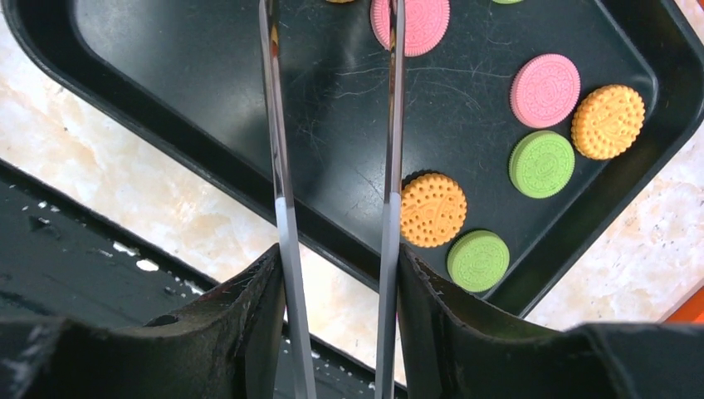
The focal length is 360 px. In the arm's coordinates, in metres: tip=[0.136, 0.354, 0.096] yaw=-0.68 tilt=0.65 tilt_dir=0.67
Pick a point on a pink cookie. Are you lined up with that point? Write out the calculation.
Pink cookie: pixel (419, 21)
Going straight down, the gripper lands at: (323, 204)
Offset right in the picture ≈ 0.054 m
Offset up in the picture ≈ 0.107 m
Picture right, in the arm's axes = (cos(yaw), sin(yaw)) = (cos(-0.68), sin(-0.68)) = (0.778, -0.629)
Picture up, in the arm's axes = (-sin(yaw), cos(yaw)) = (0.629, 0.778)
Move = offset right · picture right + offset up · picture up = 0.054 · (0.778, -0.629) + 0.107 · (0.629, 0.778) = (0.109, 0.049) m
Target = tip + move = (0.136, 0.354) + (0.109, 0.049) = (0.245, 0.403) m
Length of the move = √(0.109² + 0.049²) = 0.120 m
Lined up (within 0.02 m)? 0.120 ≥ 0.02, so no
